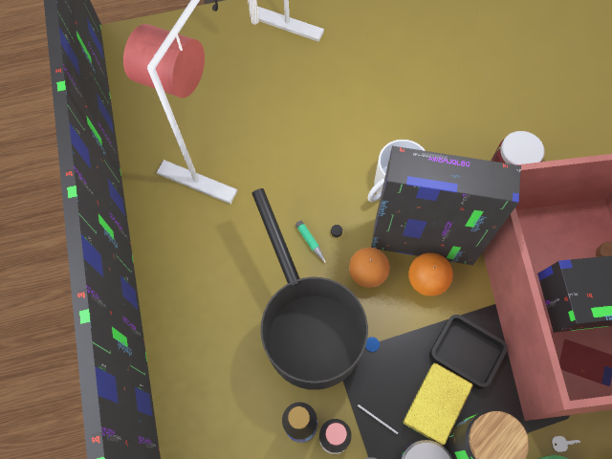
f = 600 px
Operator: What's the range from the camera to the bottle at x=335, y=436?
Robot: 0.871 m
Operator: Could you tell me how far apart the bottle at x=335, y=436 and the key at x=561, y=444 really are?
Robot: 0.385 m
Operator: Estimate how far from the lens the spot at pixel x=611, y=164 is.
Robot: 0.993 m
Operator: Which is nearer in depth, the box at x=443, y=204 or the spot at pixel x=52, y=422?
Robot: the box at x=443, y=204
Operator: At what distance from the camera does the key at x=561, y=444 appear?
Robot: 0.969 m
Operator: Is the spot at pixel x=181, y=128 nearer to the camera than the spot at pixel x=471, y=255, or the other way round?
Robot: the spot at pixel x=471, y=255
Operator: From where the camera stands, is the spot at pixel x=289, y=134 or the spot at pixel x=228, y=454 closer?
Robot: the spot at pixel x=228, y=454
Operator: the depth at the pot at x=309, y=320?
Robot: 1.050 m
